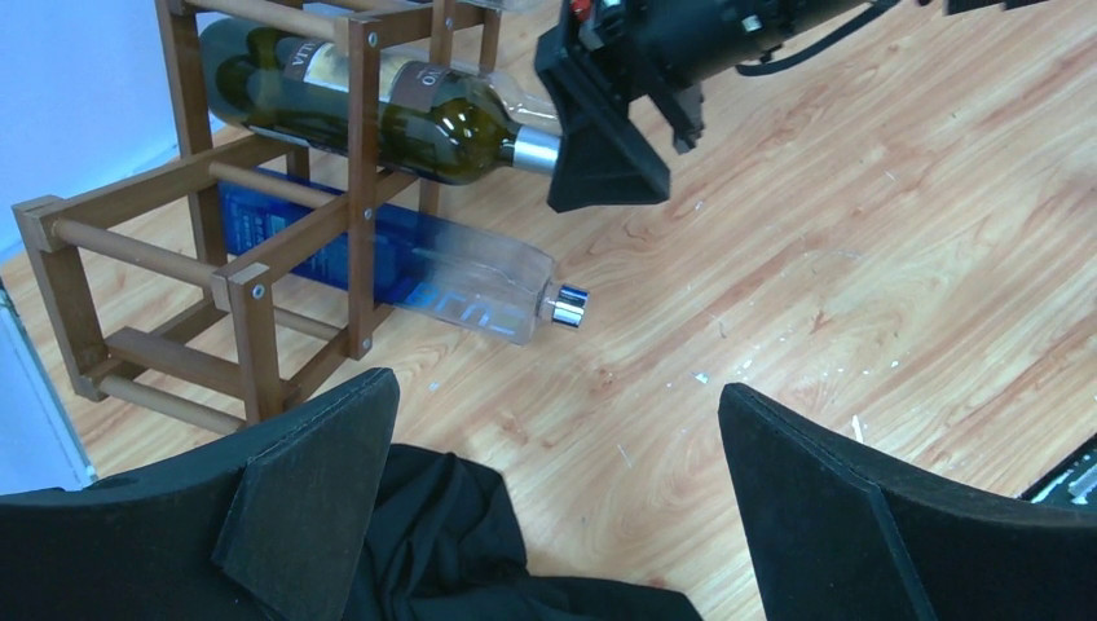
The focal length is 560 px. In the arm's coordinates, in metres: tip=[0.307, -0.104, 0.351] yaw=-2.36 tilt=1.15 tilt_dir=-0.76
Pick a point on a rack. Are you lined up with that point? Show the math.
Rack: at (62, 225)
Spot straight below the gripper: (586, 446)
Error right in the picture ≈ -0.258 m
Error up in the picture ≈ 0.093 m
Picture right, in the arm's axes = (cos(yaw), sin(yaw)) = (cos(-2.36), sin(-2.36)) = (-0.710, -0.704)
Picture up, in the arm's axes = (-sin(yaw), cos(yaw)) = (0.704, -0.710)
Move = error right * picture right + error up * picture up = -0.258 * (-0.710, -0.704) + 0.093 * (0.704, -0.710) = (0.249, 0.116) m
Target = tip + move = (0.307, -0.104) + (0.249, 0.116) = (0.556, 0.012) m
Distance to move = sqrt(0.249^2 + 0.116^2) = 0.275 m
Lined up (within 0.02 m)? 0.275 >= 0.02, so no
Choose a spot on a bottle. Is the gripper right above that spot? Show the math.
Bottle: at (462, 274)
Spot straight below the gripper: (586, 446)
Error right in the picture ≈ -0.087 m
Error up in the picture ≈ 0.114 m
Picture right, in the arm's axes = (cos(yaw), sin(yaw)) = (cos(-2.36), sin(-2.36)) = (-0.710, -0.704)
Picture up, in the arm's axes = (-sin(yaw), cos(yaw)) = (0.704, -0.710)
Move = error right * picture right + error up * picture up = -0.087 * (-0.710, -0.704) + 0.114 * (0.704, -0.710) = (0.142, -0.020) m
Target = tip + move = (0.307, -0.104) + (0.142, -0.020) = (0.449, -0.124) m
Distance to move = sqrt(0.142^2 + (-0.020)^2) = 0.143 m
Lined up (within 0.02 m)? 0.143 >= 0.02, so no
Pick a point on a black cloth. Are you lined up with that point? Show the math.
Black cloth: at (444, 572)
Spot straight below the gripper: (586, 446)
Error right in the picture ≈ -0.103 m
Error up in the picture ≈ -0.095 m
Picture right, in the arm's axes = (cos(yaw), sin(yaw)) = (cos(-2.36), sin(-2.36)) = (-0.710, -0.704)
Picture up, in the arm's axes = (-sin(yaw), cos(yaw)) = (0.704, -0.710)
Move = error right * picture right + error up * picture up = -0.103 * (-0.710, -0.704) + (-0.095) * (0.704, -0.710) = (0.006, 0.140) m
Target = tip + move = (0.307, -0.104) + (0.006, 0.140) = (0.313, 0.036) m
Distance to move = sqrt(0.006^2 + 0.140^2) = 0.140 m
Lined up (within 0.02 m)? 0.140 >= 0.02, so no
